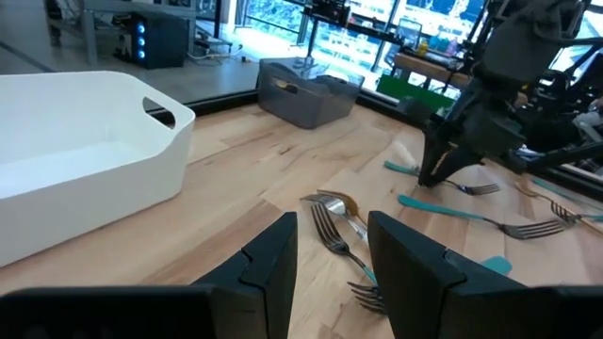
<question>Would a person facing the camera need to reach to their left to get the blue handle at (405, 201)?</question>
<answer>Yes</answer>
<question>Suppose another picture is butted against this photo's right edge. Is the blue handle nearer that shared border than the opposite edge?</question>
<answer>Yes</answer>
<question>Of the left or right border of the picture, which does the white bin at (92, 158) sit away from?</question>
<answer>Right</answer>
